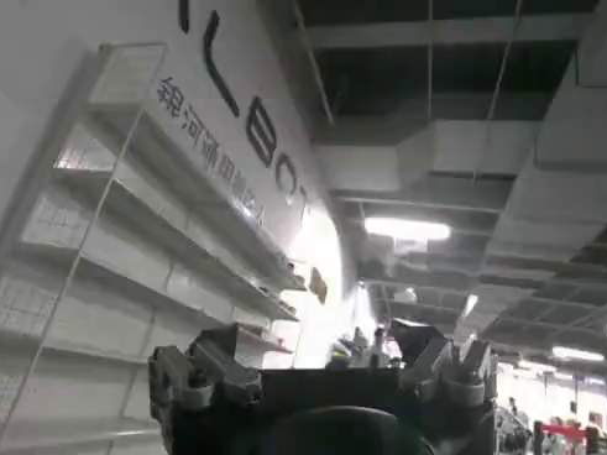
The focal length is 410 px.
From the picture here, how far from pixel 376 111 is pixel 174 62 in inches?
127.46

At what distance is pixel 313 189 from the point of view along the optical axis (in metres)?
5.305

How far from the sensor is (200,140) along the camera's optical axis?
2.786 meters

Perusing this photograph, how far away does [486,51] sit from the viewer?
4.200m

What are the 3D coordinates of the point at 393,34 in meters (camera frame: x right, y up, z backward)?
(0.896, 1.922, -4.099)

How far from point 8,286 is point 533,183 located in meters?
5.261

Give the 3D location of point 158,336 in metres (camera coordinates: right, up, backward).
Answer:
(-0.898, -0.677, -2.512)

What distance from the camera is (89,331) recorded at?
6.574ft

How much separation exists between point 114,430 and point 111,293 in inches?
29.93

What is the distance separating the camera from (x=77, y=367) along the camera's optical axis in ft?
6.382

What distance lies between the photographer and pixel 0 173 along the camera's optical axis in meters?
1.493

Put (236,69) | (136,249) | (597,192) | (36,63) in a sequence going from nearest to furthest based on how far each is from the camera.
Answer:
(36,63), (136,249), (236,69), (597,192)

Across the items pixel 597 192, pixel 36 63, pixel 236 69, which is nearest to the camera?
pixel 36 63

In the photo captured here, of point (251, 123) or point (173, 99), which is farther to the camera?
point (251, 123)

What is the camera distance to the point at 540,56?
4.090 m

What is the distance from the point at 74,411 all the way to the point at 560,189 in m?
5.352

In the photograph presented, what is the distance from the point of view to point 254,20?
133.26 inches

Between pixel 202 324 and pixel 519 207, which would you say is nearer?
pixel 202 324

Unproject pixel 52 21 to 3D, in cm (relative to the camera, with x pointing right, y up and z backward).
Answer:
(-102.8, 84.1, -166.6)

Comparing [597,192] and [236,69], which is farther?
[597,192]

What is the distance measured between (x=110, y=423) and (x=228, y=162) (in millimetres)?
1905

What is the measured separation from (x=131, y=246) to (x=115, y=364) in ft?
2.100

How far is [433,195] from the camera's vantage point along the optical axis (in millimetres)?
6050
